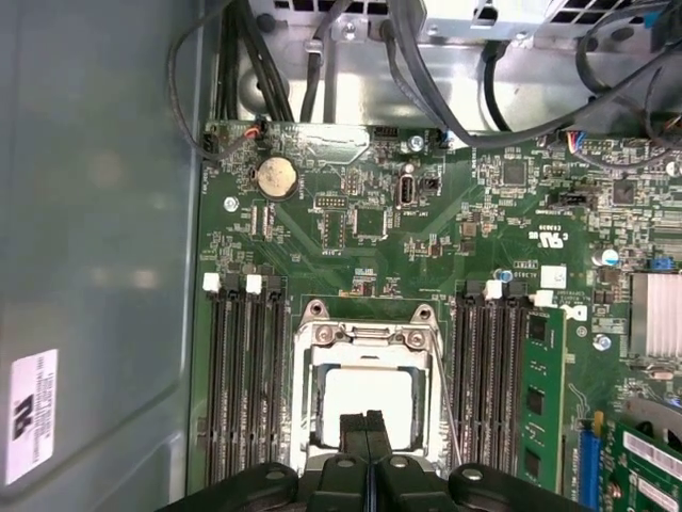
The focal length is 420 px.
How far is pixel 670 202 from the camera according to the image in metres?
0.218

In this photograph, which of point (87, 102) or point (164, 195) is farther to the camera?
point (164, 195)

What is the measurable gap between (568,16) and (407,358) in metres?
0.198

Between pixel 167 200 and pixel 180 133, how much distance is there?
34 mm

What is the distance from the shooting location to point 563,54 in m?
0.234

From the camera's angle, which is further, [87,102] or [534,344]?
[534,344]

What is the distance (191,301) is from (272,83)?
0.408 ft

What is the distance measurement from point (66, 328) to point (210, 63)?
6.56 inches

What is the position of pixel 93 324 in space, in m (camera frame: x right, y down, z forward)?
(-0.078, 0.020, 0.133)

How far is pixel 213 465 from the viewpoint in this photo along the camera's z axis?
21.3 centimetres

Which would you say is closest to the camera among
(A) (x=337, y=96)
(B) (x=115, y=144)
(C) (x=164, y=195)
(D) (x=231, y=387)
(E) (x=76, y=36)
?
(E) (x=76, y=36)

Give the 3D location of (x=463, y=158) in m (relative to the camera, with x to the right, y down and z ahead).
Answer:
(0.065, -0.053, 0.219)

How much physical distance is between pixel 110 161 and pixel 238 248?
8.6cm

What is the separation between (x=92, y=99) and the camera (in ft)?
0.424

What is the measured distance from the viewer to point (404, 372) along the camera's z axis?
20.8 cm

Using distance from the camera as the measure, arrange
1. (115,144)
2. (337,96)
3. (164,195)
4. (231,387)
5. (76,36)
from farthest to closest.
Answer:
1. (337,96)
2. (231,387)
3. (164,195)
4. (115,144)
5. (76,36)

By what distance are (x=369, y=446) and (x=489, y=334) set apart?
112 millimetres

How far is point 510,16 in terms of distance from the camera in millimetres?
139

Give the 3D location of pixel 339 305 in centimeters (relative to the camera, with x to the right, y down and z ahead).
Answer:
(0.0, 2.3, 21.7)

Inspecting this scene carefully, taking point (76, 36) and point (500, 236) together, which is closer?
point (76, 36)

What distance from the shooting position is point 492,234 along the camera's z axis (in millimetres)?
218

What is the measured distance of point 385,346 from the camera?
0.689 feet

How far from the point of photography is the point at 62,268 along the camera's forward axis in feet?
0.385
